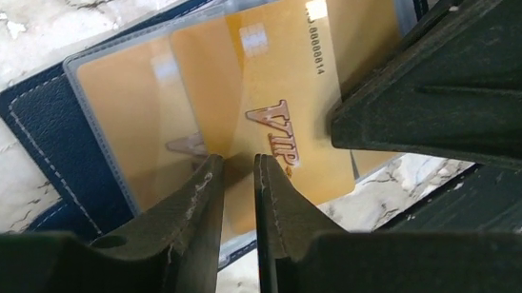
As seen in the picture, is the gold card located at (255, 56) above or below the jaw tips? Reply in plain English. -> The gold card located at (255, 56) appears above the jaw tips in the picture.
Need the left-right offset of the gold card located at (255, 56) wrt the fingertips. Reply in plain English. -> 6 mm right or so.
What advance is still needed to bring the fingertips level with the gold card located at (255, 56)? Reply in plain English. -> 25 mm or so.
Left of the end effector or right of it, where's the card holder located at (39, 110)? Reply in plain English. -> Left!
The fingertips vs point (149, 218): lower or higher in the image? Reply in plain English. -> The fingertips are higher in the image.
